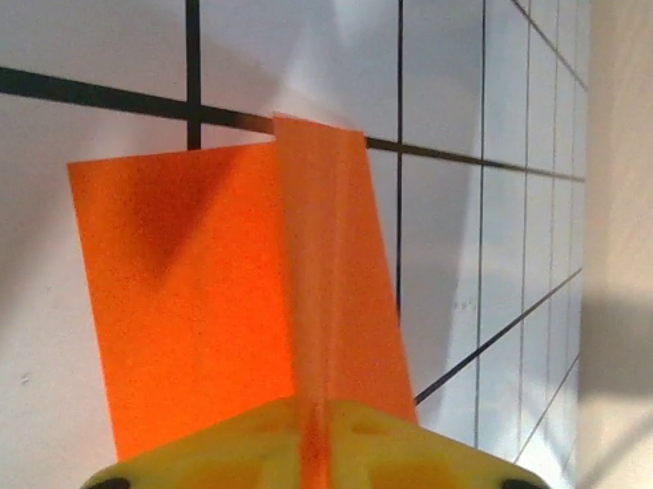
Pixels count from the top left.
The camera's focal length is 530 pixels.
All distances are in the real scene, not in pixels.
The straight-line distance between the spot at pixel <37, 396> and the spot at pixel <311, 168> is 8 centimetres.
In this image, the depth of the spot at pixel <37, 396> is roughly 8 centimetres.
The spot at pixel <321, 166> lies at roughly 14 centimetres from the camera.
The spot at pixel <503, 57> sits 30 centimetres from the camera.
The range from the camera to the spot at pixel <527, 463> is 40 centimetres.
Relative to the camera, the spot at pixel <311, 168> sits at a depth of 14 centimetres.
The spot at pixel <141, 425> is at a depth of 10 centimetres.
